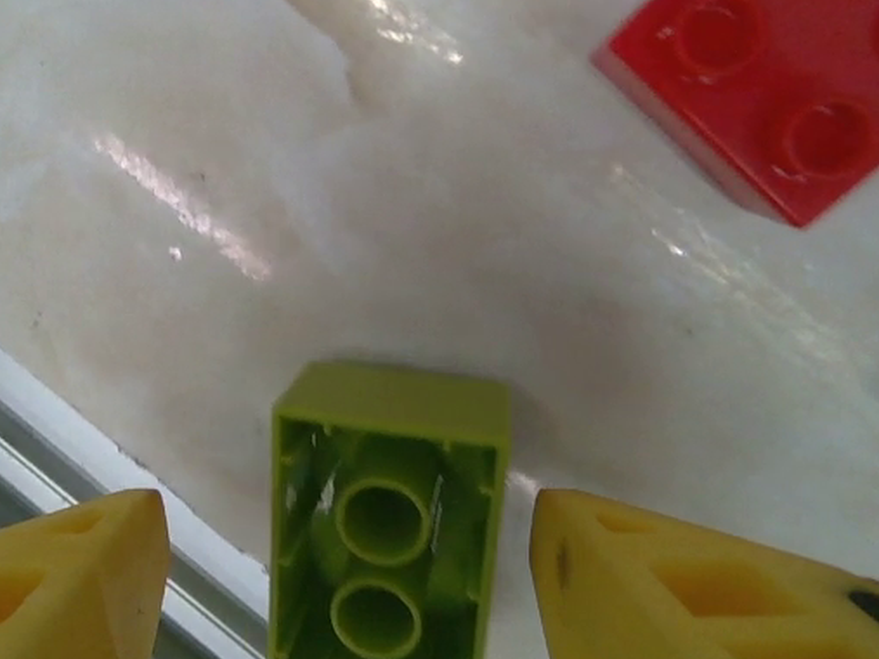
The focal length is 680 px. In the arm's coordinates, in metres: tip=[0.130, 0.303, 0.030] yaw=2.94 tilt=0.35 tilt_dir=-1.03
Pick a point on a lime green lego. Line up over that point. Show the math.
Lime green lego: pixel (389, 465)
Going straight down, the gripper lands at: (355, 510)
Error right in the image ≈ 0.005 m
Error up in the image ≈ 0.007 m
Image right, in the arm's axes = (cos(yaw), sin(yaw)) = (cos(2.94), sin(2.94)) = (-0.980, 0.200)
Image up, in the arm's axes = (-sin(yaw), cos(yaw)) = (-0.200, -0.980)
Move = error right × image right + error up × image up = 0.005 × (-0.980, 0.200) + 0.007 × (-0.200, -0.980) = (-0.006, -0.006) m
Goal = tip + move = (0.130, 0.303) + (-0.006, -0.006) = (0.124, 0.297) m
Length of the move = √((-0.006)² + (-0.006)²) = 0.008 m
Lined up to begin with (within 0.02 m)? 0.008 < 0.02, so yes
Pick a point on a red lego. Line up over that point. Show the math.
Red lego: pixel (763, 58)
Going straight down, the gripper lands at: (355, 510)
Error right in the image ≈ 0.046 m
Error up in the image ≈ 0.061 m
Image right, in the arm's axes = (cos(yaw), sin(yaw)) = (cos(2.94), sin(2.94)) = (-0.980, 0.200)
Image up, in the arm's axes = (-sin(yaw), cos(yaw)) = (-0.200, -0.980)
Move = error right × image right + error up × image up = 0.046 × (-0.980, 0.200) + 0.061 × (-0.200, -0.980) = (-0.057, -0.051) m
Goal = tip + move = (0.130, 0.303) + (-0.057, -0.051) = (0.073, 0.252) m
Length of the move = √((-0.057)² + (-0.051)²) = 0.076 m
Lined up to begin with (within 0.02 m)? 0.076 ≥ 0.02, so no
